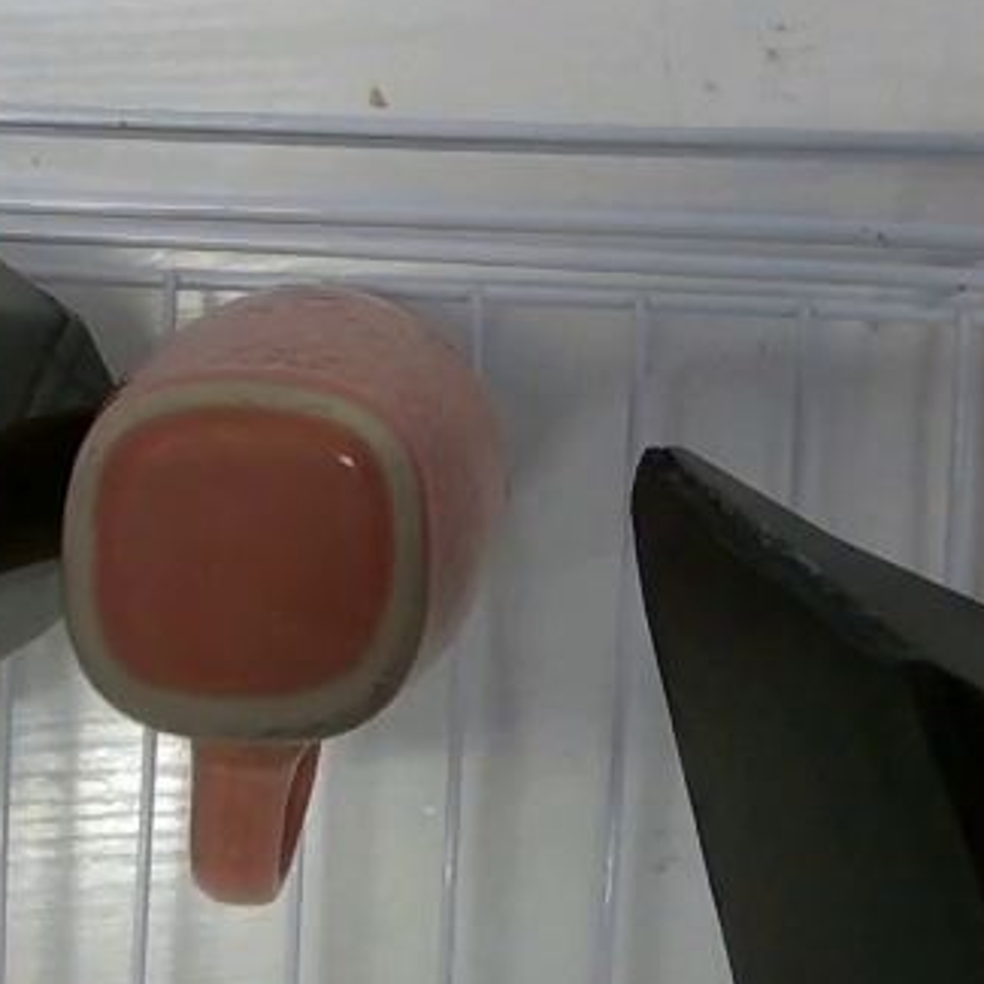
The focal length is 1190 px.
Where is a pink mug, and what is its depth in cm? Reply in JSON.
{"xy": [289, 488], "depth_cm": 13.4}
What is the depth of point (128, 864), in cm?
25.3
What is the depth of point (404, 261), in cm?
24.7
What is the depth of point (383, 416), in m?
0.136
